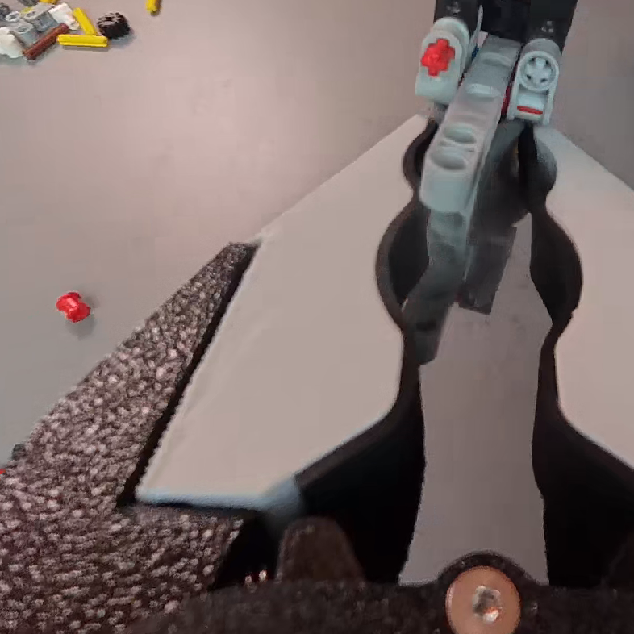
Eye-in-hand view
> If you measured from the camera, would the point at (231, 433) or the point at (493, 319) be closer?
the point at (231, 433)
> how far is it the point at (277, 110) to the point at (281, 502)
about 23.0 centimetres
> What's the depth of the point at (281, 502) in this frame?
about 7.1 centimetres
